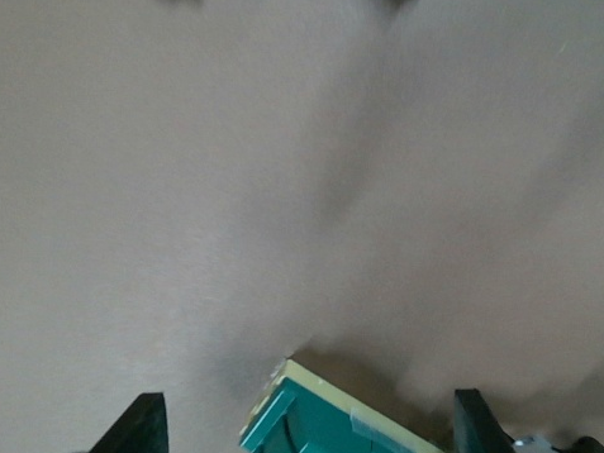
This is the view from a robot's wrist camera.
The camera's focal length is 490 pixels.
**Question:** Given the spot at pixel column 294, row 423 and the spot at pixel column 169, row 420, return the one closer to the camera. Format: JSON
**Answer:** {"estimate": "spot at pixel column 294, row 423"}

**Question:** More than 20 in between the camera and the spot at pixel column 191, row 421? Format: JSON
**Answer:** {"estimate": false}

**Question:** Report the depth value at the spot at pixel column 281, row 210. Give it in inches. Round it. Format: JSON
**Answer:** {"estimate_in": 9}

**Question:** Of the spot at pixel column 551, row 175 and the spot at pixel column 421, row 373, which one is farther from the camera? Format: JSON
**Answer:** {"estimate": "spot at pixel column 421, row 373"}

